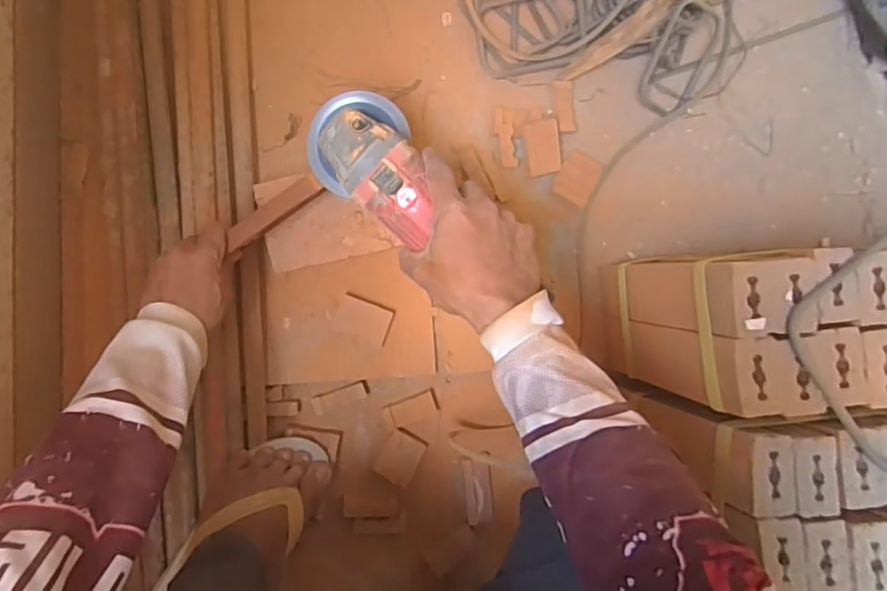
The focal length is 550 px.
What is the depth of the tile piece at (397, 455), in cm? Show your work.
Edge pixels: (414, 434), (387, 480)
Real span ~ 6.2 cm
Span in the image = sqrt((414 - 387)**2 + (480 - 434)**2) = 53 px
Distance from the camera = focal length * real span / span in the image = 550 * 6.2 / 53 = 64.3 cm
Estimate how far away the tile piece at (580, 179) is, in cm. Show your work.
Edge pixels: (589, 155), (566, 201)
Real span ~ 6.4 cm
Span in the image = sqrt((589 - 566)**2 + (201 - 155)**2) = 51 px
Distance from the camera = focal length * real span / span in the image = 550 * 6.4 / 51 = 69.0 cm
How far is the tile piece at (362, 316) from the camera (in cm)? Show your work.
Edge pixels: (338, 309), (390, 330)
Real span ~ 6.5 cm
Span in the image = sqrt((390 - 338)**2 + (330 - 309)**2) = 56 px
Distance from the camera = focal length * real span / span in the image = 550 * 6.5 / 56 = 63.8 cm
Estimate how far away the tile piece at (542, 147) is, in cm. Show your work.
Edge pixels: (538, 119), (547, 175)
Real span ~ 6.9 cm
Span in the image = sqrt((547 - 538)**2 + (175 - 119)**2) = 57 px
Distance from the camera = focal length * real span / span in the image = 550 * 6.9 / 57 = 66.6 cm
